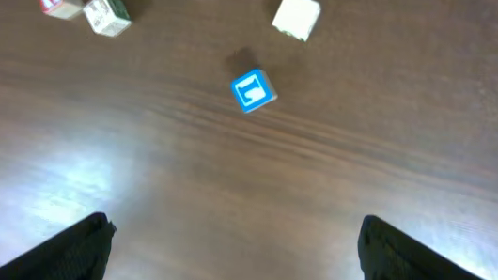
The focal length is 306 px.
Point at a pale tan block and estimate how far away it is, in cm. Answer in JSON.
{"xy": [106, 14], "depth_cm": 31.3}
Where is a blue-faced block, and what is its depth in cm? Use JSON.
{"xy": [255, 91], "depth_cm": 27.4}
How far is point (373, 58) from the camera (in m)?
0.271
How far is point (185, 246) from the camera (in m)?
0.351
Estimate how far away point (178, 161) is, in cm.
34.1
